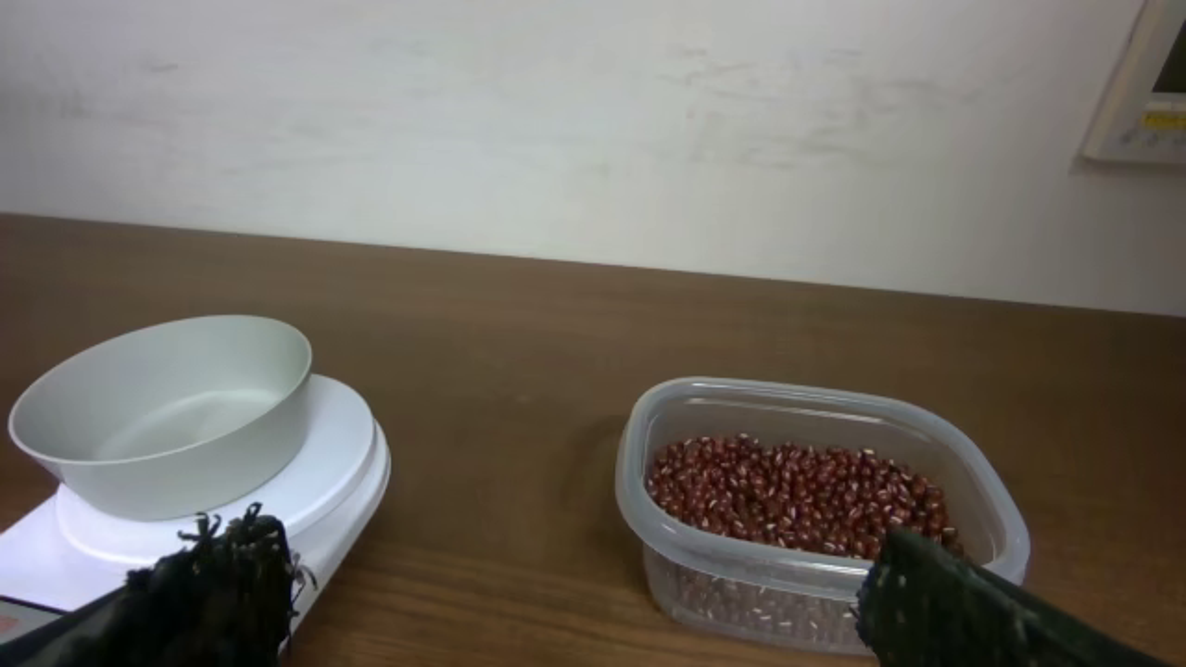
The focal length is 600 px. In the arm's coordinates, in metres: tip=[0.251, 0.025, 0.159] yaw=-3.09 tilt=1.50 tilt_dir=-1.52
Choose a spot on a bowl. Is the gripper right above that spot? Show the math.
Bowl: at (162, 419)
Going straight down, the gripper lands: below the picture
Offset right in the picture ≈ -0.228 m
Offset up in the picture ≈ 0.189 m
Picture right, in the arm's axes = (cos(yaw), sin(yaw)) = (cos(-3.09), sin(-3.09)) = (-0.999, -0.052)
Picture up, in the arm's axes = (-sin(yaw), cos(yaw)) = (0.052, -0.999)
Move = offset right × picture right + offset up × picture up = -0.228 × (-0.999, -0.052) + 0.189 × (0.052, -0.999) = (0.238, -0.177) m
Goal = tip + move = (0.251, 0.025) + (0.238, -0.177) = (0.489, -0.152) m
Distance to move = √(0.238² + (-0.177)²) = 0.297 m
Lined up (within 0.02 m)? 0.297 ≥ 0.02, so no
